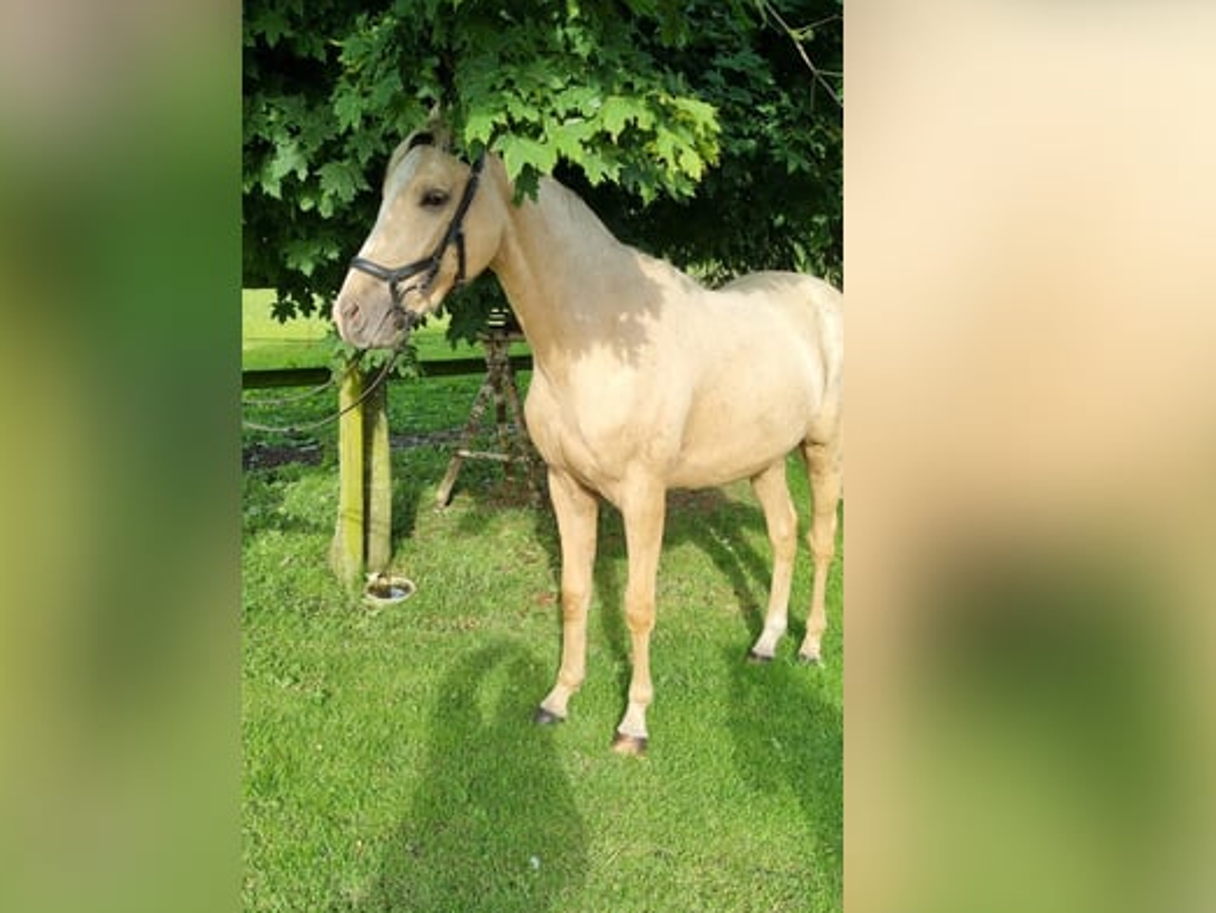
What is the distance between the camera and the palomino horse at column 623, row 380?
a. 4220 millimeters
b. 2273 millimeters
a

